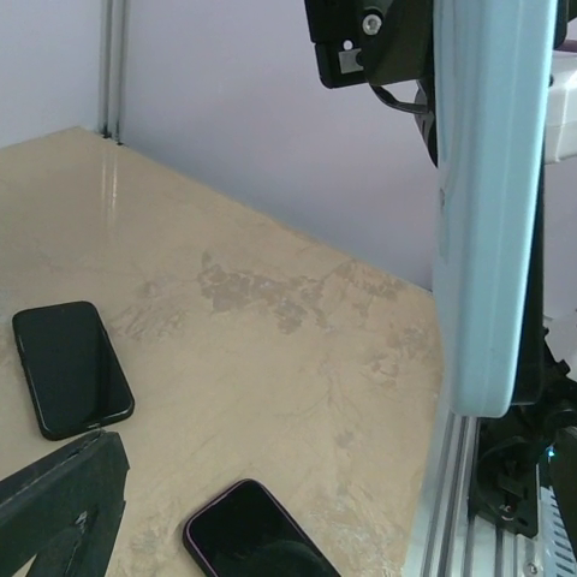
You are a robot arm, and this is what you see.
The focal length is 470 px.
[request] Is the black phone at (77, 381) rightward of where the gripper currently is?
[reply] No.
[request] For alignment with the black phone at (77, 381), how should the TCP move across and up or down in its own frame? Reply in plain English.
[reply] To center the black phone at (77, 381) on the tool axis, the gripper moves 23.2 centimetres left and 18.3 centimetres down.
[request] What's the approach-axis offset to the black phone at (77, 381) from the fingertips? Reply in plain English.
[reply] Ignoring sideways offset, the black phone at (77, 381) is ahead of the fingertips along the tool axis by 26.9 centimetres.
